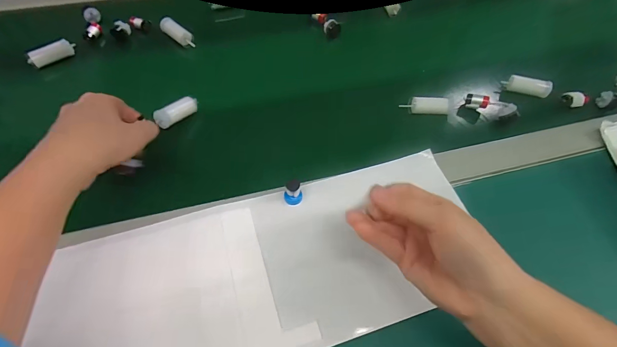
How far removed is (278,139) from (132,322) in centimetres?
37.4

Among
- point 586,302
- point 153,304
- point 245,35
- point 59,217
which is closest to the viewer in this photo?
point 59,217

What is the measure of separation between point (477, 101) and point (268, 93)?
331 millimetres

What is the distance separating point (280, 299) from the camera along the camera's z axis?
28.3 centimetres

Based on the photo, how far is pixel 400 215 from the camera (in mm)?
233

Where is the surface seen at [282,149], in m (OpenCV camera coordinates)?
(-0.046, -0.042, 0.584)

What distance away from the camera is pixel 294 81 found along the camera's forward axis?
22.58 inches

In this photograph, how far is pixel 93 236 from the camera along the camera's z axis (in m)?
0.298

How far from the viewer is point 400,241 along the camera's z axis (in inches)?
10.18

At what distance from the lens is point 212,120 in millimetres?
539

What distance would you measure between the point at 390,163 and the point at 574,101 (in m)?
0.265

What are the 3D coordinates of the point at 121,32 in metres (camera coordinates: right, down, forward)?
(-0.268, -0.202, 0.464)

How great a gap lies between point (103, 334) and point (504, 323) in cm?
29.4

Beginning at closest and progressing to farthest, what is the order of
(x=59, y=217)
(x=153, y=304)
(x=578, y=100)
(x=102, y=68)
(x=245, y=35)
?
(x=59, y=217) → (x=153, y=304) → (x=578, y=100) → (x=102, y=68) → (x=245, y=35)

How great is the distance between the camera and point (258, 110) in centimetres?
57.1

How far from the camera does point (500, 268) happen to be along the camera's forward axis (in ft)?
0.677

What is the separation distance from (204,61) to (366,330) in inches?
17.93

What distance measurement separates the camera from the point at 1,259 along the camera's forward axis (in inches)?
7.37

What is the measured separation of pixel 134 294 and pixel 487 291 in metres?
0.273

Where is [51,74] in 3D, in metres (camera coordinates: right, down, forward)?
(-0.359, -0.138, 0.452)

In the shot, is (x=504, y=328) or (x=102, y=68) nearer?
(x=504, y=328)

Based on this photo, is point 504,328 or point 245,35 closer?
point 504,328

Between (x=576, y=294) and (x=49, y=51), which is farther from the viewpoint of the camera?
(x=49, y=51)
